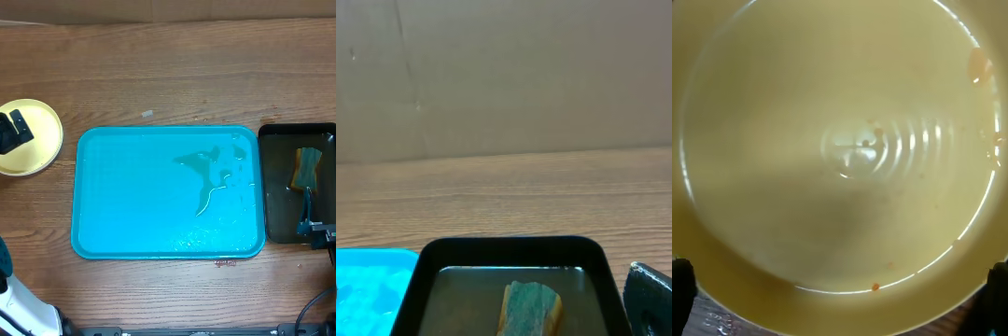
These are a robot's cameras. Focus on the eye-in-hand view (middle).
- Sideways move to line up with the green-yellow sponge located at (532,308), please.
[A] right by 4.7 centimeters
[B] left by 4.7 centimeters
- A
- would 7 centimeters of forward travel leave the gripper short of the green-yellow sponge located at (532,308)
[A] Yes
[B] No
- A
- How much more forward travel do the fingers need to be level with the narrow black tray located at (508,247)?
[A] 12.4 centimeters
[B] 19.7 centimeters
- B
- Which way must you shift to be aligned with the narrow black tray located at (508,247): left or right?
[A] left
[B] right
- B
